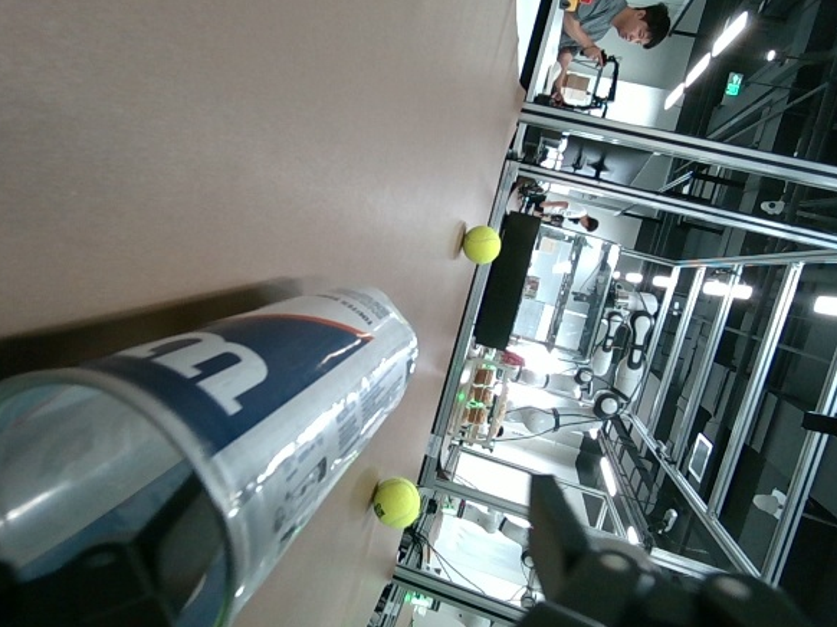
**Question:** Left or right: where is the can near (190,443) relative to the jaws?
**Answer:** left

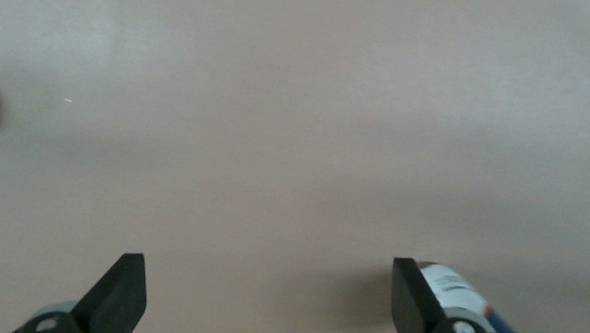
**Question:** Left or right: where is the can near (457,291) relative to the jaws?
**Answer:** right

